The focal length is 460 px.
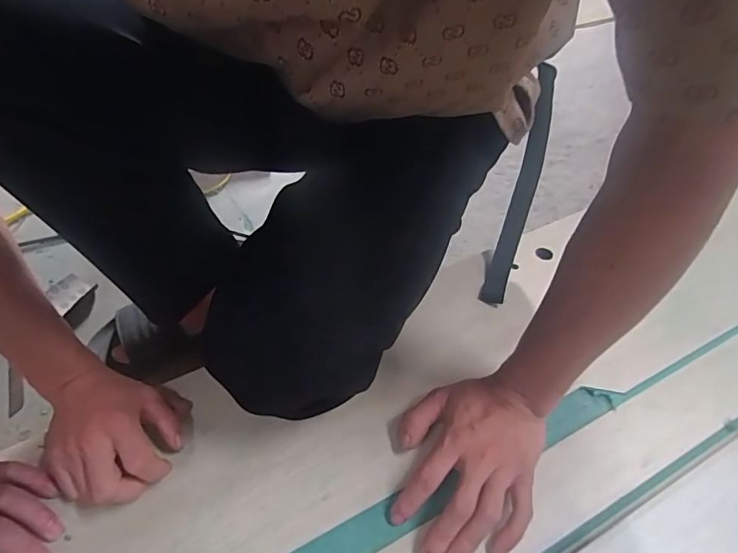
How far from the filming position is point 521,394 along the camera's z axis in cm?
40.2

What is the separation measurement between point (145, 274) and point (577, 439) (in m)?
0.450

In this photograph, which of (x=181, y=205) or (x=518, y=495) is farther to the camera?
(x=181, y=205)

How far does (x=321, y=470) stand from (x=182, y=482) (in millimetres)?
119

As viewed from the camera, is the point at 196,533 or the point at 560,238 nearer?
the point at 196,533

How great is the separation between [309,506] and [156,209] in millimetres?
325

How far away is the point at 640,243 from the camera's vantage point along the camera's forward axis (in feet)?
0.959

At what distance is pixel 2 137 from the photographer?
0.362 metres

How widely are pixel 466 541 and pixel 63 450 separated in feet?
1.073

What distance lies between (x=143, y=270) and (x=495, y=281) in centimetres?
39.0

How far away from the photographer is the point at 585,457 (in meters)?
0.412

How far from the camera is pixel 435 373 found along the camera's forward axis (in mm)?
463

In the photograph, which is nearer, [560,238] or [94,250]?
[94,250]

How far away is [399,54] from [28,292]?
1.138 feet

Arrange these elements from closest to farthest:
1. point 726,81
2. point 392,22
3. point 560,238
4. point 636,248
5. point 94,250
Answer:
point 726,81, point 392,22, point 636,248, point 94,250, point 560,238

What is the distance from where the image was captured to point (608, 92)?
1.118m

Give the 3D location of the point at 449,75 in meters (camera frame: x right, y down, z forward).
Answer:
(0.051, -0.130, 0.299)

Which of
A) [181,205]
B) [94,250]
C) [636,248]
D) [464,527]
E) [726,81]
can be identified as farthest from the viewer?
[181,205]

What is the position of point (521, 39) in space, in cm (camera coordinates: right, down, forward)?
(8.6, -13.5, 26.5)

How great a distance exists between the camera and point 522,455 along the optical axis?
15.23 inches

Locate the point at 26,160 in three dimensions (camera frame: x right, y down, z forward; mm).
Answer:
(-293, -100, 378)

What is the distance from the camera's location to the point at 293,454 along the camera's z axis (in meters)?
0.402

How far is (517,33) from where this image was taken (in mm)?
260
